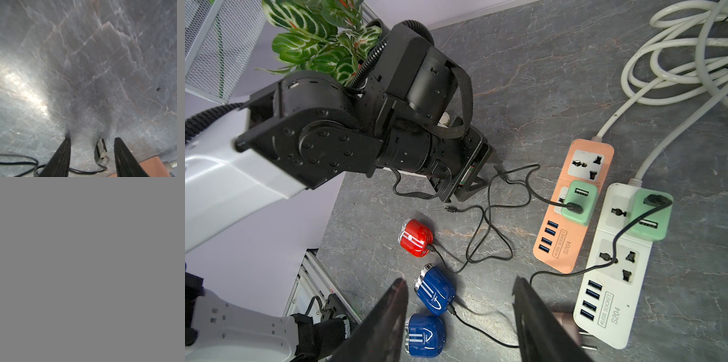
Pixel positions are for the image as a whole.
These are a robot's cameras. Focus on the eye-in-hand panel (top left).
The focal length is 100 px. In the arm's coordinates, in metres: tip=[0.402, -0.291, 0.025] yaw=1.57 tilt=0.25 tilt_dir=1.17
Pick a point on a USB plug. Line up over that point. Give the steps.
USB plug: pixel (100, 147)
Going straight down, the gripper lands at: (89, 137)
Error right in the image ≈ 0.009 m
Error up in the image ≈ -0.005 m
Image right, in the arm's axes = (cos(yaw), sin(yaw)) = (cos(1.57), sin(1.57)) = (0.001, 1.000)
Image up, in the arm's axes = (-sin(yaw), cos(yaw)) = (-1.000, 0.001)
Move = error right × image right + error up × image up = 0.009 × (0.001, 1.000) + (-0.005) × (-1.000, 0.001) = (0.005, 0.009) m
New position = tip + move = (0.402, -0.291) + (0.005, 0.009) = (0.407, -0.282) m
Length of the move = √(0.005² + 0.009²) = 0.010 m
Lined up to begin with (within 0.02 m)? 0.010 < 0.02, so yes
